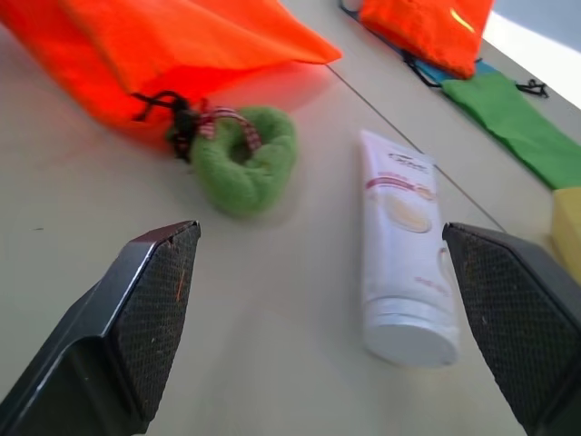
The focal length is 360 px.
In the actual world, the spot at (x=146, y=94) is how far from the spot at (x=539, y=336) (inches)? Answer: 6.5 in
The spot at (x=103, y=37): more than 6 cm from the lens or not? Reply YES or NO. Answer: YES
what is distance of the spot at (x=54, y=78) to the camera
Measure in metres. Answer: 0.177 m
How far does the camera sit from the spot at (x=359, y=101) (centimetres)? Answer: 30.1 cm
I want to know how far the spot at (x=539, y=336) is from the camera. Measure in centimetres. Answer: 6.3 cm
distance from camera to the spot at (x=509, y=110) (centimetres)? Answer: 40.6 cm
